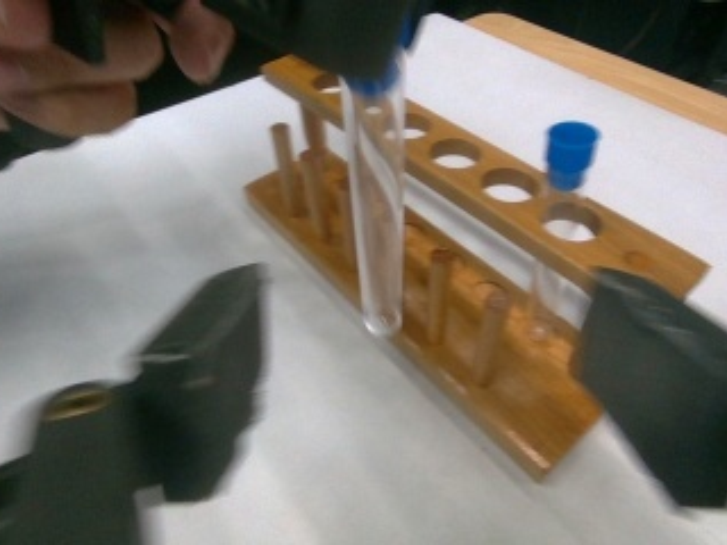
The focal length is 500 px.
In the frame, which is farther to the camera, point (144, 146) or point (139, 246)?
point (144, 146)

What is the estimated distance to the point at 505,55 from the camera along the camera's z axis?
464mm

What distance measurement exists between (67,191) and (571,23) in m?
1.434

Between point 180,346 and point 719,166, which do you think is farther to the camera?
point 719,166

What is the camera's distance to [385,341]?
254 millimetres

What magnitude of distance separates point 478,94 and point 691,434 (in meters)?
0.395

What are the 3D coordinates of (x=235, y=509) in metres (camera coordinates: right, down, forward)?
(-0.052, 0.097, 0.202)

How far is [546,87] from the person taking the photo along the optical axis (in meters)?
0.422

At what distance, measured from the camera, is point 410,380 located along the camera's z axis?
238 mm

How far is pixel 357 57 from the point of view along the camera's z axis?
9.6cm

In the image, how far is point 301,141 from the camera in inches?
15.27

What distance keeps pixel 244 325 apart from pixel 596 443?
0.191 metres

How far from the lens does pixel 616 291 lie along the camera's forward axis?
8.7cm

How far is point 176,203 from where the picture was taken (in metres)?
0.339

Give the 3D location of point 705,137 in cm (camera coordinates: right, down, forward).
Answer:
(25.6, -10.1, 36.1)

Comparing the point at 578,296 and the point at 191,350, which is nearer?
the point at 191,350

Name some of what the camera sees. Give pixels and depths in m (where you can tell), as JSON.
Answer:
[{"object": "wooden rack", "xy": [530, 418], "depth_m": 0.205}, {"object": "tube", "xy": [378, 216]}]
